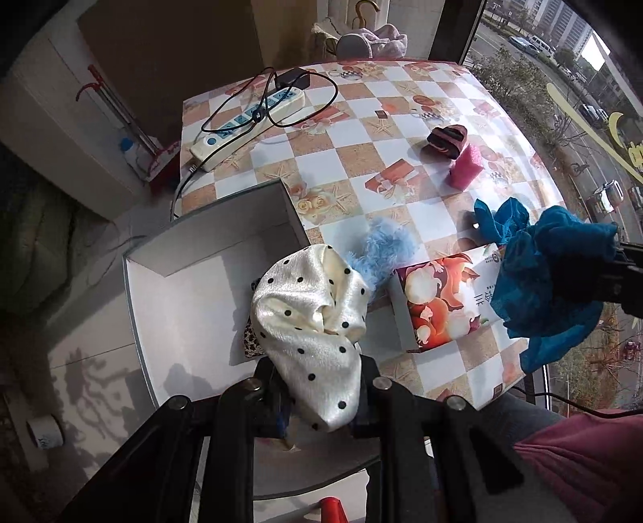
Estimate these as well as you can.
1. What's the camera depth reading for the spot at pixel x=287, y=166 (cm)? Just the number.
35.2
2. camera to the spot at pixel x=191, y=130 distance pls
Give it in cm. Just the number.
38.4
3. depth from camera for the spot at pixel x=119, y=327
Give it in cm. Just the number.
84.5
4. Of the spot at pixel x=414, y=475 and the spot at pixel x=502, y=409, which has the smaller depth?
spot at pixel x=414, y=475
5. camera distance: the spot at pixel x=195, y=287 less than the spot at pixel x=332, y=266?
no
